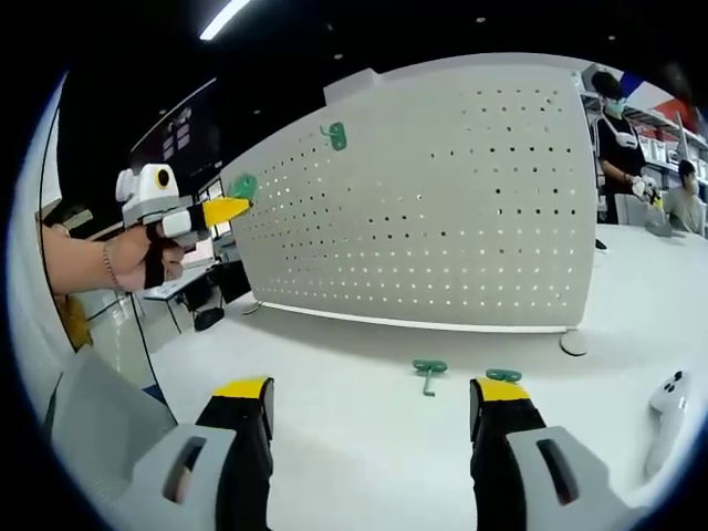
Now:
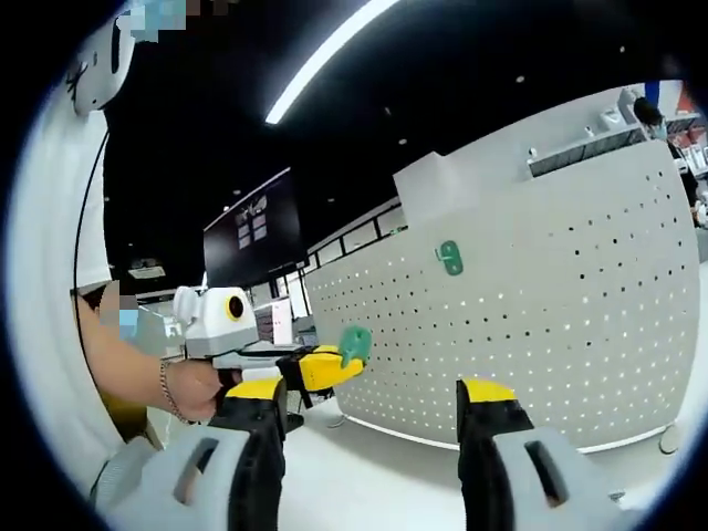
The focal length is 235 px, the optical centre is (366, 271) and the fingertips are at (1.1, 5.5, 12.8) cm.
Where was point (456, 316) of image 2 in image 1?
[339, 185]
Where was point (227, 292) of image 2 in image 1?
[157, 167]
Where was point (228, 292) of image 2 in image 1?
[158, 166]
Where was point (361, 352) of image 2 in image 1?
[248, 193]
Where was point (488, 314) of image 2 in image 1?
[367, 183]
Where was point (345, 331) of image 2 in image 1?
[237, 179]
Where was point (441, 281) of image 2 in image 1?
[329, 156]
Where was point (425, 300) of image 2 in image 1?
[315, 173]
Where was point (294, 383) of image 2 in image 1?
[198, 222]
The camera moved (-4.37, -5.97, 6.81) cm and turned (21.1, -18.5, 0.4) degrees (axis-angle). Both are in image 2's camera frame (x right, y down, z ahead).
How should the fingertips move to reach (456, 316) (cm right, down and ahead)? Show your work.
Same point in image 1: (339, 185)
Lens distortion: too large to triangulate
Estimated depth ≈ 28.8 cm
Right of the camera ≈ 11.7 cm
Down from the camera ≈ 5.9 cm
From the fingertips = (right, down, depth) - fingertips = (11.7, 5.9, 28.8) - (1.1, 5.5, 12.8) = (10.6, 0.4, 16.0) cm
Would closing now pinch that exact spot? no
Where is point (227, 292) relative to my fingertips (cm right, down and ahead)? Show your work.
Same point in image 1: (157, 167)
Lens distortion: too large to triangulate
Estimated depth ≈ 20.1 cm
Right of the camera ≈ -13.7 cm
Down from the camera ≈ 2.0 cm
From the fingertips = (right, down, depth) - fingertips = (-13.7, 2.0, 20.1) - (1.1, 5.5, 12.8) = (-14.8, -3.5, 7.3) cm
Would closing now pinch that exact spot? no
